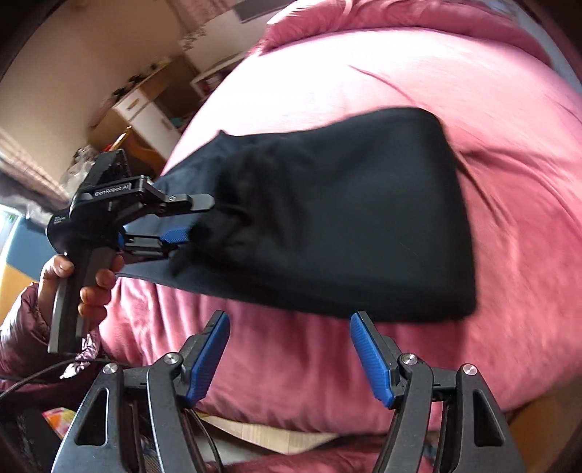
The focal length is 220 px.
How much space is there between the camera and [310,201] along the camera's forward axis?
0.191 meters

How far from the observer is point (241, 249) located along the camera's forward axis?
0.197m

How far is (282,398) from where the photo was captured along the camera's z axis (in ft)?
0.511

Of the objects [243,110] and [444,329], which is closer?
[444,329]

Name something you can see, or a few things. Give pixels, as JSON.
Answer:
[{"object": "pink bed cover", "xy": [454, 91]}]

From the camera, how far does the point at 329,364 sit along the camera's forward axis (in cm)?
15.6

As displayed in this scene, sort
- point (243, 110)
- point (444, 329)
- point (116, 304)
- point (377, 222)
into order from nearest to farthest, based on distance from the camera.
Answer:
point (444, 329) → point (377, 222) → point (116, 304) → point (243, 110)

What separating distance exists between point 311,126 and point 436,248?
0.215 m

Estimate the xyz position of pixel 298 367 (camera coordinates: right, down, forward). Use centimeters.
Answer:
(0.8, 9.1, 16.4)

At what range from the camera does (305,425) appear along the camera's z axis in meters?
0.142

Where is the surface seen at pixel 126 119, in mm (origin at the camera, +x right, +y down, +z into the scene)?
(-983, -812, 901)

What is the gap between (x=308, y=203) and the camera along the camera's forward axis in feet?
0.625

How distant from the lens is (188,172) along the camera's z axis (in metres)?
0.313

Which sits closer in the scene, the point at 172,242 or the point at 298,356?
the point at 298,356

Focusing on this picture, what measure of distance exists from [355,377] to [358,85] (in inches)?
15.26

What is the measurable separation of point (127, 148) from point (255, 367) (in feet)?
4.646

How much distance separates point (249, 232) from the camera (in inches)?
7.96

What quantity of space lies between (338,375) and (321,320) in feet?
0.156
